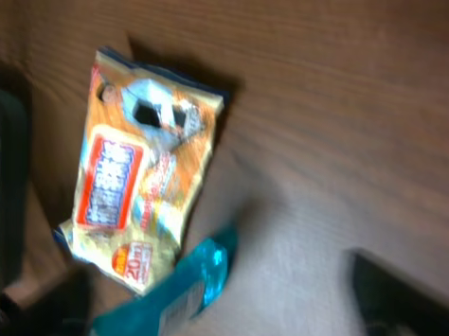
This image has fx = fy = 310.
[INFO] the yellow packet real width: 10.2cm
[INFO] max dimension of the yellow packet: 18.7cm
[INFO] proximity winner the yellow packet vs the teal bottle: the teal bottle
